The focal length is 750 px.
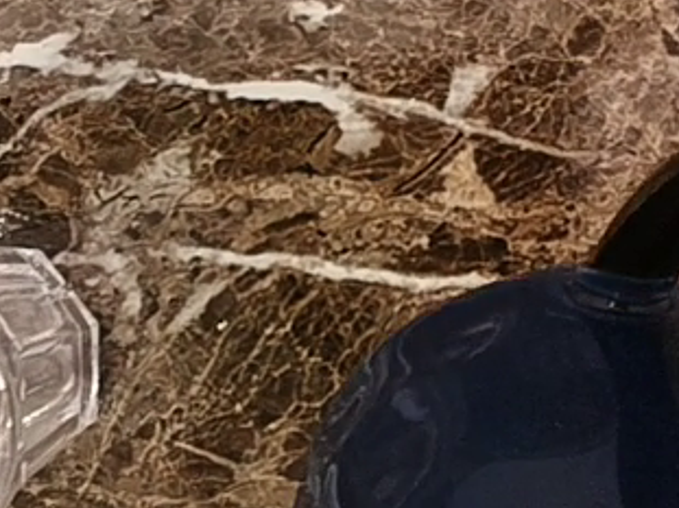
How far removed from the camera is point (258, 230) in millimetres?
183

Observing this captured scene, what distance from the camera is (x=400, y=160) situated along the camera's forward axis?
178 millimetres

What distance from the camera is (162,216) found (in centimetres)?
18.6

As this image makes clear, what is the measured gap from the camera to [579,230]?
174mm

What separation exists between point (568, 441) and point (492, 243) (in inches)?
4.43

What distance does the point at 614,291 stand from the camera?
0.273 ft

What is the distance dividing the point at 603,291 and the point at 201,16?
0.443 ft

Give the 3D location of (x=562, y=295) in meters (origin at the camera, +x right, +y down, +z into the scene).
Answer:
(0.026, 0.005, 0.084)

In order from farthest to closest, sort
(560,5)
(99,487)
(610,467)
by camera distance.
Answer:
(99,487) → (560,5) → (610,467)

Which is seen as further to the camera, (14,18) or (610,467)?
(14,18)

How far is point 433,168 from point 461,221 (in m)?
0.014

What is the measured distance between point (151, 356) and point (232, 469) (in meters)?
0.036

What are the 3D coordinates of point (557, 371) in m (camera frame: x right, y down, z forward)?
(0.022, 0.012, 0.074)

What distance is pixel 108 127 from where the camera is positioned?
0.186 m

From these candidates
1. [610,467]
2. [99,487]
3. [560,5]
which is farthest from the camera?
[99,487]

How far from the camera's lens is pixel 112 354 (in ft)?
0.622

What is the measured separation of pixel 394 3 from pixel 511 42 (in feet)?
0.099

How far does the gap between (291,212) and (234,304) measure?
2.7 centimetres

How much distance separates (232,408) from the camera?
7.34 inches

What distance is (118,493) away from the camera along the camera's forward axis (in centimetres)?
19.2

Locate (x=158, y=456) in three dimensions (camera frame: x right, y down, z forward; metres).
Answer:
(-0.048, 0.054, 0.190)

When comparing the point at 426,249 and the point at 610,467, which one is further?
the point at 426,249
